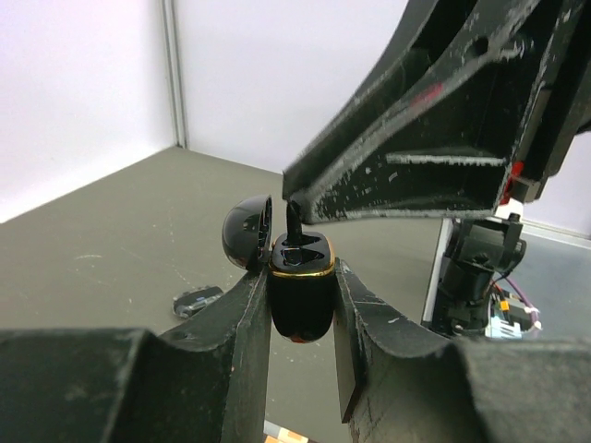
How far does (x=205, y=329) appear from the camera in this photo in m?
0.079

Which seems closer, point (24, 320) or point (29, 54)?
point (24, 320)

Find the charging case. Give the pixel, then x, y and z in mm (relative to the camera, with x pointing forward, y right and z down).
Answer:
(301, 318), at (116, 0, 31)

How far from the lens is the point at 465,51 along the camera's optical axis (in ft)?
0.394

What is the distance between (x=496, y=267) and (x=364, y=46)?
498 millimetres

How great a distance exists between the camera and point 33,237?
0.597 metres

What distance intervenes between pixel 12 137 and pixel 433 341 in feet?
2.615

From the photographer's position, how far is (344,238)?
66.3cm

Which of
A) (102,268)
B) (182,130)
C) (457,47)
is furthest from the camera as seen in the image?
(182,130)

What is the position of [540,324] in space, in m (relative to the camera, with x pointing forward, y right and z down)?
(0.503, 0.339, 0.145)

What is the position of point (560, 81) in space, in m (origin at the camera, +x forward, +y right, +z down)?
(0.129, 0.094, -0.051)

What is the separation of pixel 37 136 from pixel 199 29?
16.99 inches

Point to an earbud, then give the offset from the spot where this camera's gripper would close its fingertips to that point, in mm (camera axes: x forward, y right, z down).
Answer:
(294, 220), offset (-13, -3, -20)

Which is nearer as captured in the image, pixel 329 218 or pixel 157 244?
pixel 329 218

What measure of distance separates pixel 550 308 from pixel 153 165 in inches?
33.28

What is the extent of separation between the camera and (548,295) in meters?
0.565

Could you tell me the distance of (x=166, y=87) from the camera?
932mm

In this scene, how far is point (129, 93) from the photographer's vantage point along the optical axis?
2.738 feet

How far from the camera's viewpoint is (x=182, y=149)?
0.963 meters
